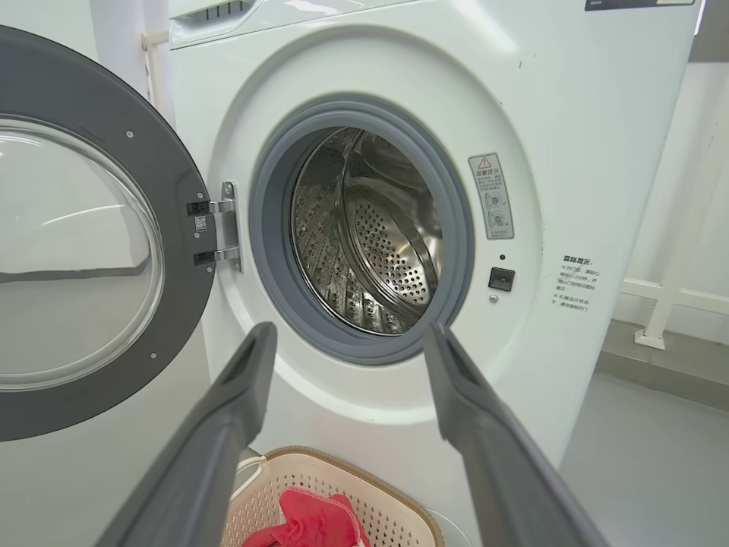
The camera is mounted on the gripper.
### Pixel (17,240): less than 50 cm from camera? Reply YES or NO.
YES

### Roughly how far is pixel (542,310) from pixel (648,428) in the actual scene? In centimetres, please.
About 75.3 cm apart.

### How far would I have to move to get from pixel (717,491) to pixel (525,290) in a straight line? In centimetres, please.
My estimate is 70.4 cm.

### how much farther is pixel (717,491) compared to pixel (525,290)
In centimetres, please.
Around 33.0 cm deeper.

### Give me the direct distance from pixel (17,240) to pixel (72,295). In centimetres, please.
Best guess: 8.0 cm.

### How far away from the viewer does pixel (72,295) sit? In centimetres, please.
Pixel (72,295) sits about 38.9 cm away.

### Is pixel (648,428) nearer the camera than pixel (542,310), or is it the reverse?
Pixel (542,310), I think.

